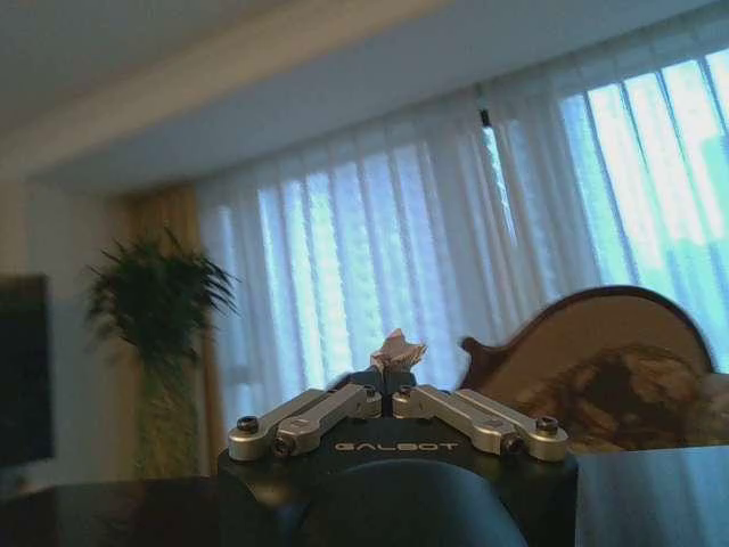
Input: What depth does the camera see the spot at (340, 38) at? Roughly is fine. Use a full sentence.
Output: Measured from the camera, the spot at (340, 38) is 180 cm away.
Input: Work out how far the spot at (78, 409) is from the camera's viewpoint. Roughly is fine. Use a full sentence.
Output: The distance between the lens and the spot at (78, 409) is 250 cm.
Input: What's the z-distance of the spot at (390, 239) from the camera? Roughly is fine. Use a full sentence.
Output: The estimated depth of the spot at (390, 239) from the camera is 258 cm.
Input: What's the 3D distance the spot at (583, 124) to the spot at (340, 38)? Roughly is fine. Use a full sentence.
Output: Between the spot at (583, 124) and the spot at (340, 38), the distance is 137 cm.
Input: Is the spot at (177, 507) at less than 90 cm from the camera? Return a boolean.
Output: true
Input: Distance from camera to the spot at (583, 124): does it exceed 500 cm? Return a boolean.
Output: false
